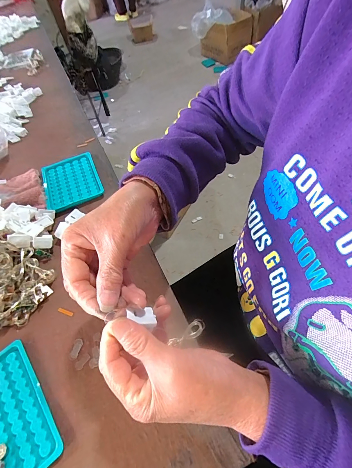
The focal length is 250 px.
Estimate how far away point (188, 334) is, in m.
0.232
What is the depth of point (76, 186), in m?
0.453
